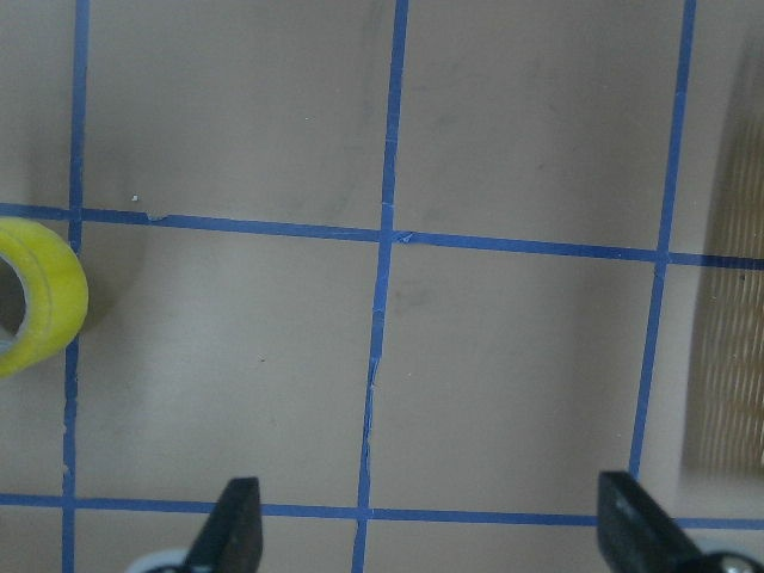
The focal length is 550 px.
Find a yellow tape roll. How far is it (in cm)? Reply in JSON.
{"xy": [45, 267], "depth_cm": 37.2}
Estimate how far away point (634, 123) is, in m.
0.456
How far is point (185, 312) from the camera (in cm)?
44.6
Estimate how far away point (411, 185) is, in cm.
44.8
